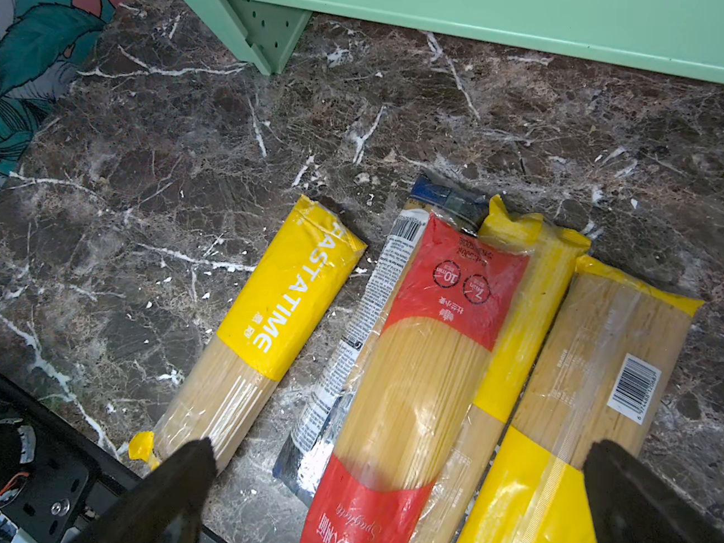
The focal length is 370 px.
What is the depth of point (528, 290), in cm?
30.0
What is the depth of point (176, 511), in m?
0.078
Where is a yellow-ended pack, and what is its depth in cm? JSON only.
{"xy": [314, 252], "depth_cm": 35.0}
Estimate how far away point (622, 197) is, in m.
0.332
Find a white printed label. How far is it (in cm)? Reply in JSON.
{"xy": [637, 379], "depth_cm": 26.5}
